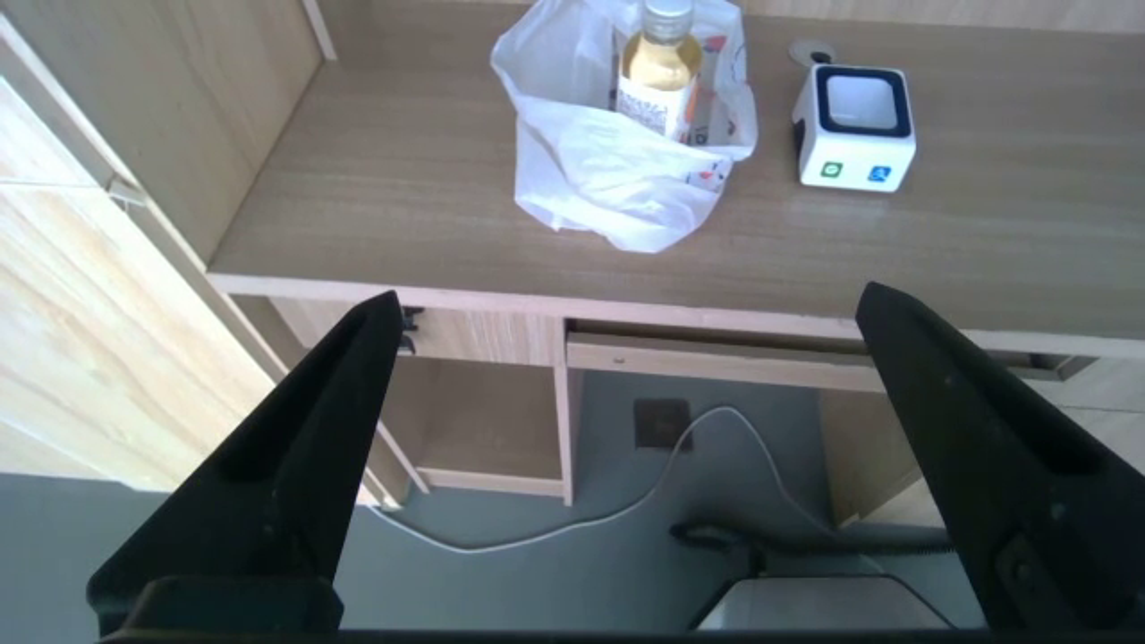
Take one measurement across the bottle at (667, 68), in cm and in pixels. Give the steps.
Physical size ≈ 6.2 cm
Endpoints: (621, 61), (697, 73)
Size in the image = √((697 − 621)² + (73 − 61)²) = 77 px
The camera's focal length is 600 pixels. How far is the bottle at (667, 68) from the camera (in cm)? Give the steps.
Depth = focal length × physical size / size in the image = 600 × 6.2 / 77 = 48.3 cm
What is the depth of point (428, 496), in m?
1.135
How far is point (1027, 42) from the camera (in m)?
0.737
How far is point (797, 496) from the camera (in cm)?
113.1
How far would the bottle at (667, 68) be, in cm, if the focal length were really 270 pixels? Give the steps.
Depth = focal length × physical size / size in the image = 270 × 6.2 / 77 = 21.7 cm
